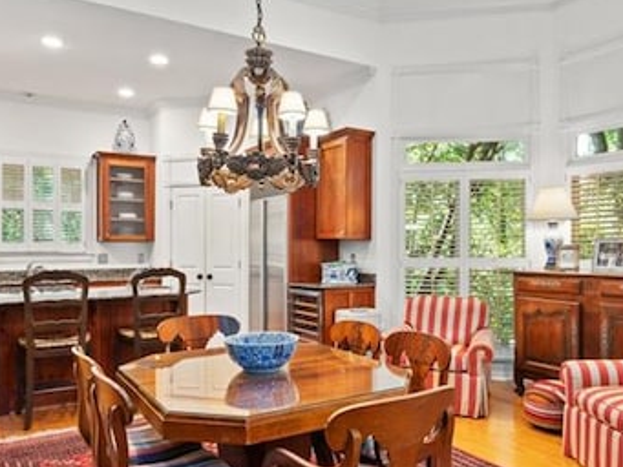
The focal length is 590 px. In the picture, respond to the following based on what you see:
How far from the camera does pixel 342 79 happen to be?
20.4 feet

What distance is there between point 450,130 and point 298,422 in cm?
426

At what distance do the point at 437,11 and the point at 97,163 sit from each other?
4414mm

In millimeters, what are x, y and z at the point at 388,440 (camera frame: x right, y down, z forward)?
(217, 586, 1652)

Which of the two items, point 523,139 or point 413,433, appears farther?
point 523,139

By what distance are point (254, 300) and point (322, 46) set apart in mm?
2798

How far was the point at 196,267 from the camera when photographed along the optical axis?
7229 mm

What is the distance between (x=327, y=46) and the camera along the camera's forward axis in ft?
18.0

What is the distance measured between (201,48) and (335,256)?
247 cm

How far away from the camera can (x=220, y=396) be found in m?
2.13

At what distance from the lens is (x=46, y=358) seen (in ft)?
15.2

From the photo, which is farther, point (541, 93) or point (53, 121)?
point (53, 121)

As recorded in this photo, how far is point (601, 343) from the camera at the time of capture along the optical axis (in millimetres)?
4157

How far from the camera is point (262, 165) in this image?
2.77 meters

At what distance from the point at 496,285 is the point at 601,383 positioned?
7.03 feet

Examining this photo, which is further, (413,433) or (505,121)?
(505,121)

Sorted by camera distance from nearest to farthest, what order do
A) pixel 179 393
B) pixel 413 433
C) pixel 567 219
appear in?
1. pixel 413 433
2. pixel 179 393
3. pixel 567 219

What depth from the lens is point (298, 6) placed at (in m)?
5.35

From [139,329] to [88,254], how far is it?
322 cm

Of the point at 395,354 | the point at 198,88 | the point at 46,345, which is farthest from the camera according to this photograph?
the point at 198,88

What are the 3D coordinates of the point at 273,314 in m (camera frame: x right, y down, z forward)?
(-0.40, 0.86, 6.24)

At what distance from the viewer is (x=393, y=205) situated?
5.86m

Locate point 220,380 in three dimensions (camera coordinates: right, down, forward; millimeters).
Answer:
(-367, 594, 2388)
